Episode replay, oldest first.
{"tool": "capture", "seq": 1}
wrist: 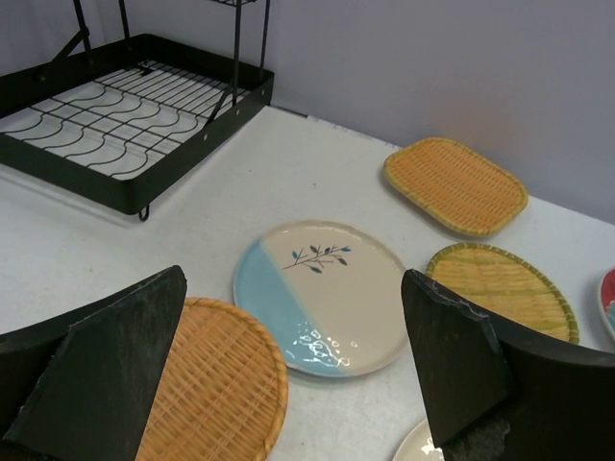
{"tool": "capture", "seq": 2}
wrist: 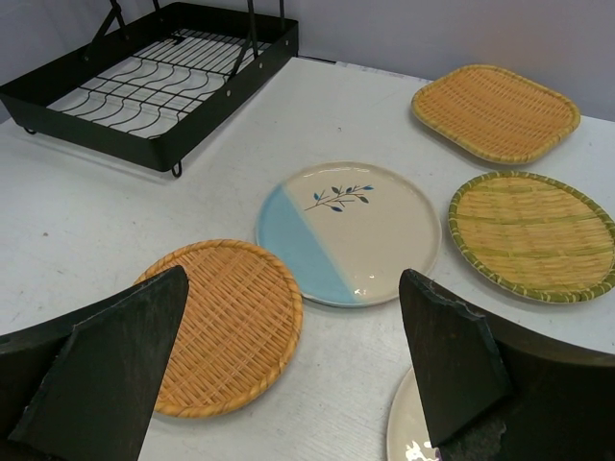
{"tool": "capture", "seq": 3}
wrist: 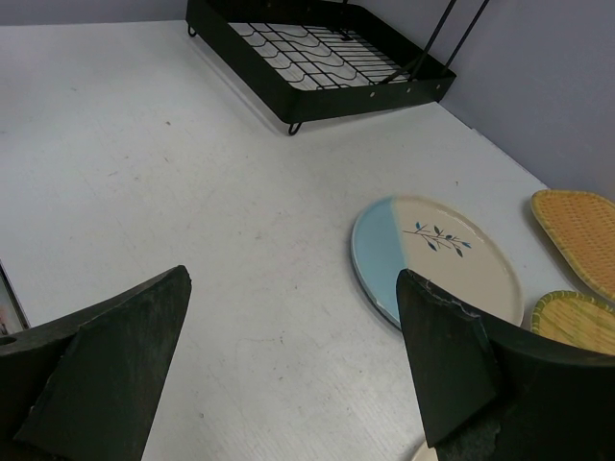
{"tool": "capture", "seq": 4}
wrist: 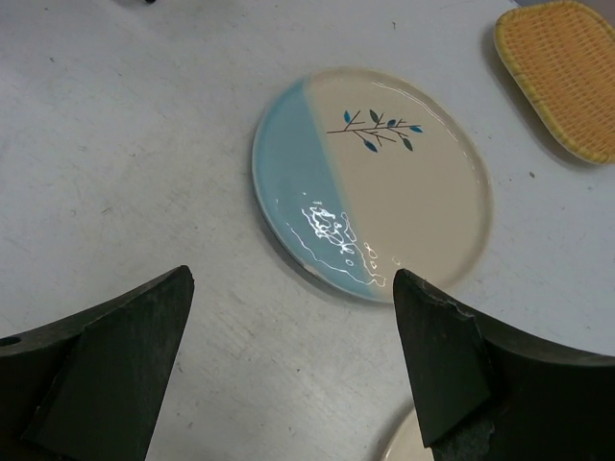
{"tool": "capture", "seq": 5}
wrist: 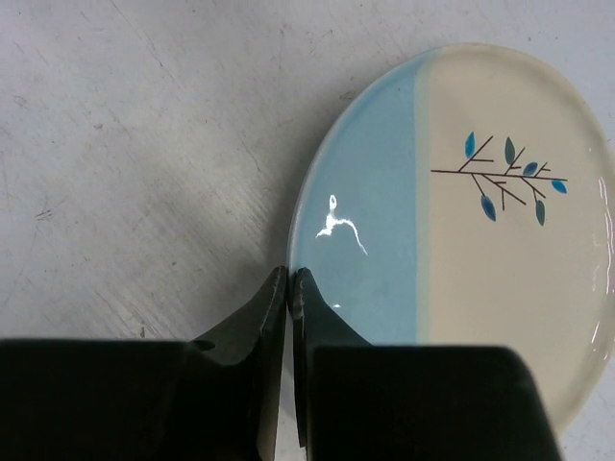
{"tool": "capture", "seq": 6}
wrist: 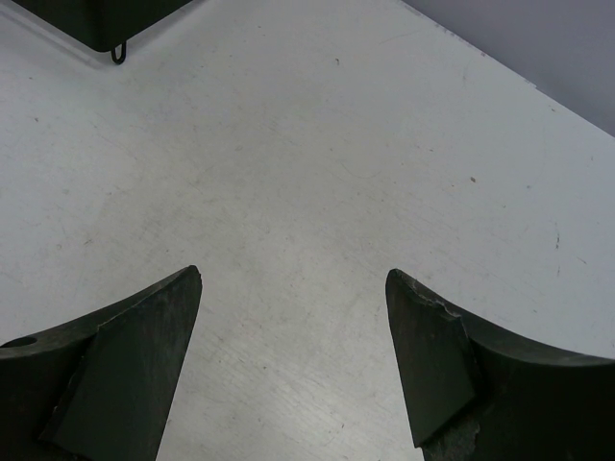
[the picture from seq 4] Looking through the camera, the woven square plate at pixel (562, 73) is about 42.5 centimeters away.
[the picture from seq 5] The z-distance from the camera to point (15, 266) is 15.8 centimeters.
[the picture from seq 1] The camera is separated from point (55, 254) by 41.0 centimeters.
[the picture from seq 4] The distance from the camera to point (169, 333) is 12.6 centimeters.
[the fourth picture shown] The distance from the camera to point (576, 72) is 43.2 centimeters.
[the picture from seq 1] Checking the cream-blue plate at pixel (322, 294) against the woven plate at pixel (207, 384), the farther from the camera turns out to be the cream-blue plate.
